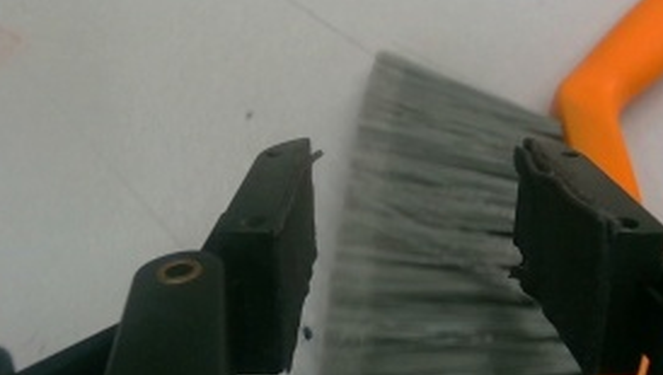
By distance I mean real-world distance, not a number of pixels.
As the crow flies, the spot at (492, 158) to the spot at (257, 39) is 0.099 metres.
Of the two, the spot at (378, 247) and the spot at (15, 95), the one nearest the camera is the spot at (378, 247).
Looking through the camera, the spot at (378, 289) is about 0.149 metres away.
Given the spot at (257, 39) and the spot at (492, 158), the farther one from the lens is the spot at (257, 39).
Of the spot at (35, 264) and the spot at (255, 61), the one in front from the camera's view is the spot at (35, 264).
